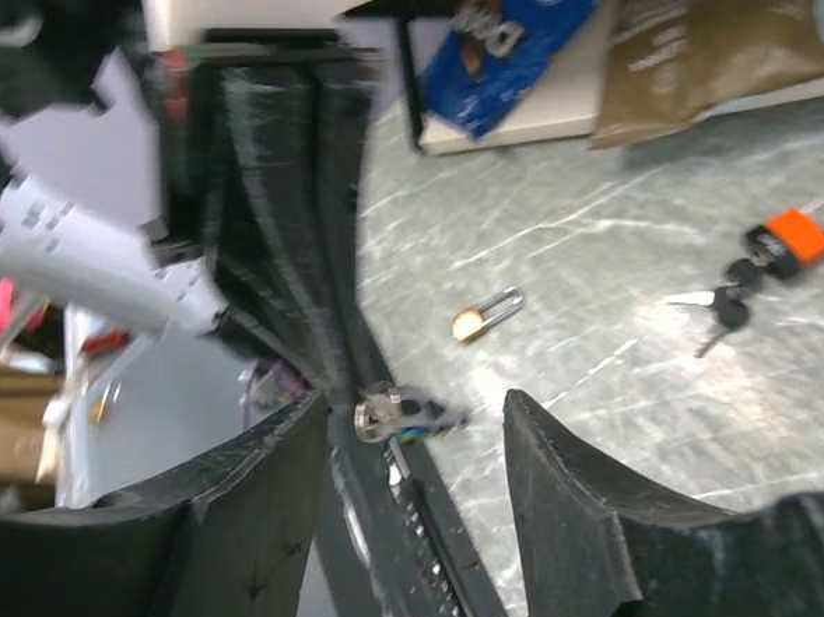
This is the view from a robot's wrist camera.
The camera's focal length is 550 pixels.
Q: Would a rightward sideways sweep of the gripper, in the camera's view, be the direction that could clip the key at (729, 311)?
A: Yes
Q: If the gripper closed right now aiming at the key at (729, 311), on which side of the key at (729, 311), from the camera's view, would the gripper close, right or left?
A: Left
